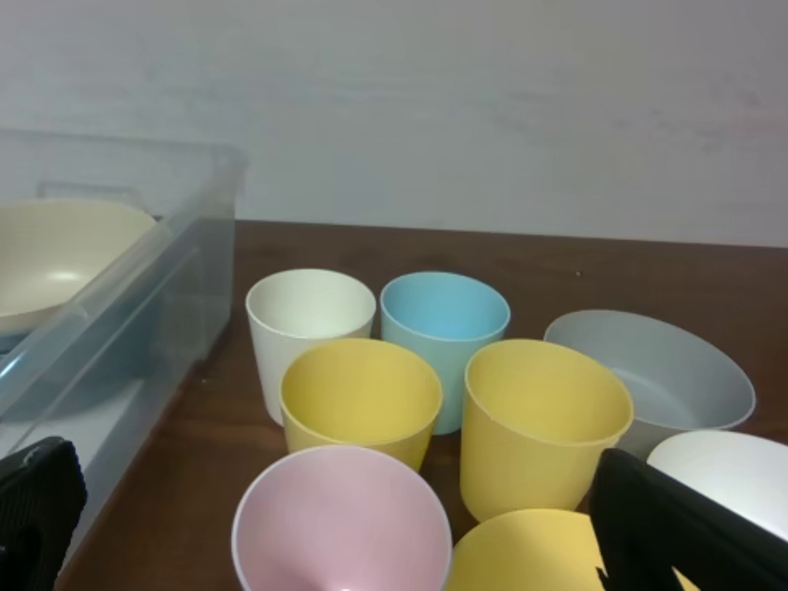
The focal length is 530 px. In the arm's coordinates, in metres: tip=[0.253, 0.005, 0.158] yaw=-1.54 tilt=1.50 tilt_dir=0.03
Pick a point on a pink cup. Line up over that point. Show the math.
Pink cup: pixel (342, 526)
Where the gripper would land: below the picture
Offset right in the picture ≈ 0.003 m
Offset up in the picture ≈ 0.087 m
Picture right, in the arm's axes = (cos(yaw), sin(yaw)) = (cos(-1.54), sin(-1.54)) = (0.031, -1.000)
Picture up, in the arm's axes = (-sin(yaw), cos(yaw)) = (1.000, 0.031)
Move = offset right × picture right + offset up × picture up = 0.003 × (0.031, -1.000) + 0.087 × (1.000, 0.031) = (0.087, 0.000) m
Goal = tip + move = (0.253, 0.005) + (0.087, 0.000) = (0.340, 0.005) m
Distance to move = √(0.087² + 0.000²) = 0.087 m
Lined up before moving (within 0.02 m)? 0.087 ≥ 0.02, so no
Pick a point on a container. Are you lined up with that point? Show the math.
Container: pixel (58, 375)
Where the gripper would land: below the picture
Offset right in the picture ≈ -0.097 m
Offset up in the picture ≈ 0.082 m
Picture right, in the arm's axes = (cos(yaw), sin(yaw)) = (cos(-1.54), sin(-1.54)) = (0.031, -1.000)
Picture up, in the arm's axes = (-sin(yaw), cos(yaw)) = (1.000, 0.031)
Move = offset right × picture right + offset up × picture up = -0.097 × (0.031, -1.000) + 0.082 × (1.000, 0.031) = (0.079, 0.100) m
Goal = tip + move = (0.253, 0.005) + (0.079, 0.100) = (0.332, 0.105) m
Distance to move = √(0.079² + 0.100²) = 0.127 m
Lined up (within 0.02 m)? 0.127 ≥ 0.02, so no
